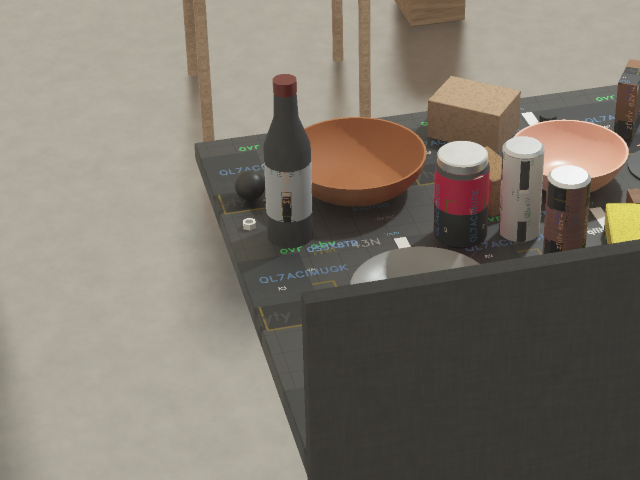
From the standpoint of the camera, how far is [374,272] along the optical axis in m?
2.06

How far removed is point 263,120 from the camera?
13.211ft

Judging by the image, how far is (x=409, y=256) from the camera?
208.3cm

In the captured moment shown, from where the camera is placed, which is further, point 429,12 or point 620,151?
point 429,12

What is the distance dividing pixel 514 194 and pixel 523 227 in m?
0.05

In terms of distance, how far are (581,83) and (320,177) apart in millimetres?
2022

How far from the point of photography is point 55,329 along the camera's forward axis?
3325 millimetres

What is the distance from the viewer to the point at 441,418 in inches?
67.51

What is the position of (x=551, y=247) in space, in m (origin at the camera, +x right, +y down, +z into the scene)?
(0.289, 0.009, 2.048)

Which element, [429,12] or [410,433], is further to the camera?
[429,12]

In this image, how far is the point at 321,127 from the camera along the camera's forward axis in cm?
229.1

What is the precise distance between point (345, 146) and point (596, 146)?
0.35 m

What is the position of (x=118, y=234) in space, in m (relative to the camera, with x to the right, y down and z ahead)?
(-0.444, -0.012, 3.614)

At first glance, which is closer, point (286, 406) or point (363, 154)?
point (286, 406)

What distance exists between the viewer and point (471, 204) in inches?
81.85

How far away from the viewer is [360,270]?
6.731 ft

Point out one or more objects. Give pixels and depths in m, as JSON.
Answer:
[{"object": "can", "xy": [566, 209], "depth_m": 2.008}]

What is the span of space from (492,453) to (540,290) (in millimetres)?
211
